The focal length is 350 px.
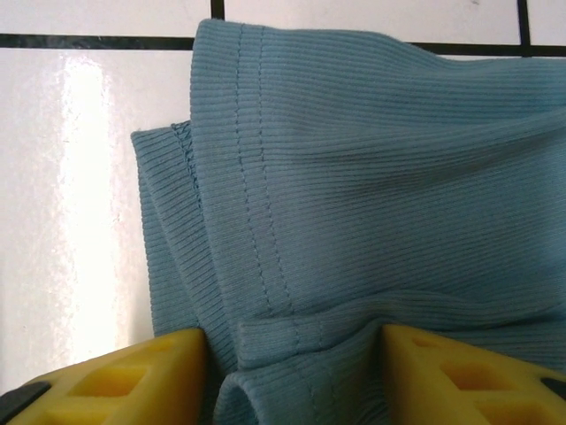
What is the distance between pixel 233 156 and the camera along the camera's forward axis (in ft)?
0.293

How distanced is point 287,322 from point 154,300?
3.6 centimetres

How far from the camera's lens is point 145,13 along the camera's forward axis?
99 mm

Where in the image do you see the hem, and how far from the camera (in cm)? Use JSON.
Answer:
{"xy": [292, 332], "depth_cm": 8.1}

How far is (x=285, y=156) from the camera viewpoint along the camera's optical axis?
0.090m

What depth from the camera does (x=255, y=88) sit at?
0.091 metres

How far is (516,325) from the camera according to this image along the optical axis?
3.91 inches

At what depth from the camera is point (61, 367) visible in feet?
0.297

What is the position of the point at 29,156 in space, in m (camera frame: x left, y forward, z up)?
(0.068, 0.093, 0.016)

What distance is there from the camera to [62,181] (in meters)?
0.093

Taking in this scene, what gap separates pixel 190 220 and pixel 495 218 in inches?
3.50

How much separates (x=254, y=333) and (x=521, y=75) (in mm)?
110

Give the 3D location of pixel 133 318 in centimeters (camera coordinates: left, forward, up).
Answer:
(4.0, 9.4, -2.7)

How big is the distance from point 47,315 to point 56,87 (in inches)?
2.42

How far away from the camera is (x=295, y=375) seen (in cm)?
7.6
